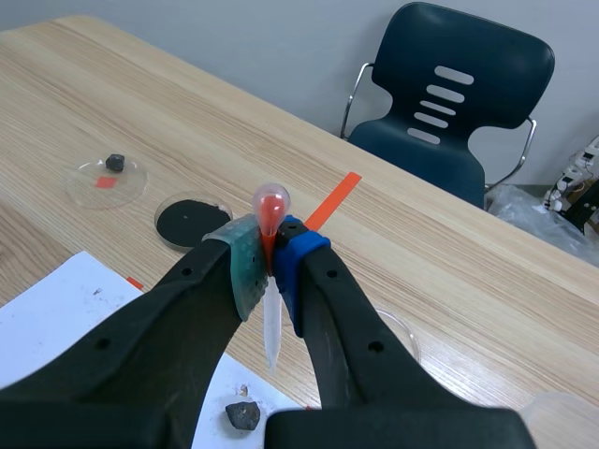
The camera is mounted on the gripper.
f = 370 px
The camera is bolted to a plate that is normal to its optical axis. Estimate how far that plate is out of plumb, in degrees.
around 48°
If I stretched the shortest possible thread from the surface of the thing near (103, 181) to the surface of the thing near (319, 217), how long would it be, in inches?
around 10 in
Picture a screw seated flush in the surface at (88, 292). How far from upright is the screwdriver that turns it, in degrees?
around 1°
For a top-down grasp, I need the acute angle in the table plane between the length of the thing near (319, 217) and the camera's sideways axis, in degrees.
around 58°
